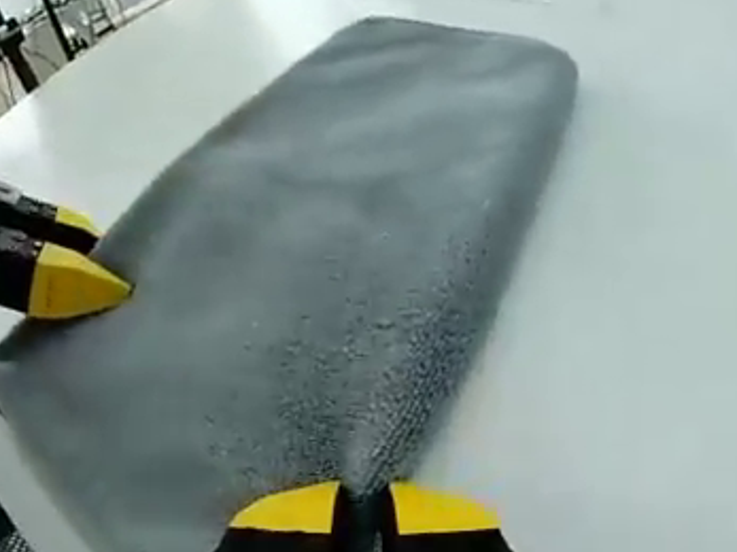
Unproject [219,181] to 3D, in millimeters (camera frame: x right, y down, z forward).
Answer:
(-73, -47, 209)

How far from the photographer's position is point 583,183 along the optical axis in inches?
7.78

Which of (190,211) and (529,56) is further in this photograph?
(529,56)

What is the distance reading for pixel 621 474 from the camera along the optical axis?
0.116m

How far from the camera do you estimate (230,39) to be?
0.413 m

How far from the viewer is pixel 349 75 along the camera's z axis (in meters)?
0.257

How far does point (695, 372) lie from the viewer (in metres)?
0.131

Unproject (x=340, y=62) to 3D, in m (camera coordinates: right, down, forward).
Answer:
(-0.017, -0.139, 0.268)

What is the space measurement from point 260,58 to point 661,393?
1.242 feet

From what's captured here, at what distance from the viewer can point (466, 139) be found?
0.204 m

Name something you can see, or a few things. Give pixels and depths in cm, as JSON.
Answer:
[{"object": "grey towel", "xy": [332, 215], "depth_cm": 18.5}, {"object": "white table", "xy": [714, 321], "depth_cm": 14.1}]

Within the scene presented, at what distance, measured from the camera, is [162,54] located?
0.435 meters

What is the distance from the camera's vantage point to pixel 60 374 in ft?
0.493

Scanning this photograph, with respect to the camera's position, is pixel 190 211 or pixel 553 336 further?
pixel 190 211

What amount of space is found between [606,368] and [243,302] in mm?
136

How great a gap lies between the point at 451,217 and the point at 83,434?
0.167 metres

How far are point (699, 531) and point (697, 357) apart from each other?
6.6 centimetres

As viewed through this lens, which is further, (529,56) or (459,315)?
(529,56)
